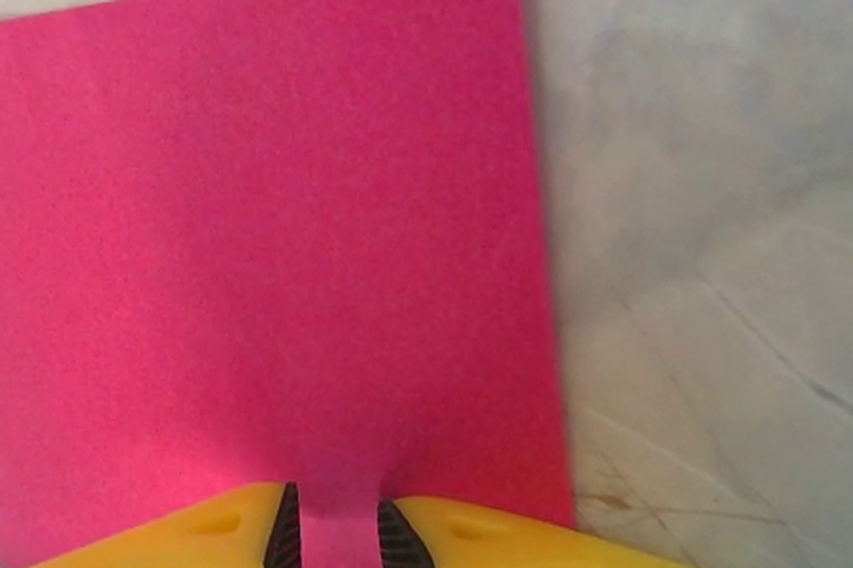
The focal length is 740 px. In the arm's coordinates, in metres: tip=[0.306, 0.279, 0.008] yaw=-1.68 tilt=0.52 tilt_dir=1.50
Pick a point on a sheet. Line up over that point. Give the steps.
Sheet: pixel (200, 202)
Spot straight below the gripper: (353, 518)
Offset right in the image ~ -0.019 m
Offset up in the image ~ 0.041 m
Image right, in the arm's axes = (cos(yaw), sin(yaw)) = (cos(-1.68), sin(-1.68)) = (-0.109, -0.994)
Image up, in the arm's axes = (-sin(yaw), cos(yaw)) = (0.994, -0.109)
Move = offset right * image right + offset up * image up = -0.019 * (-0.109, -0.994) + 0.041 * (0.994, -0.109) = (0.043, 0.014) m
Target = tip + move = (0.306, 0.279) + (0.043, 0.014) = (0.349, 0.293) m
Distance to move = sqrt(0.043**2 + 0.014**2) = 0.045 m
Already lined up (within 0.02 m)? 0.045 >= 0.02, so no
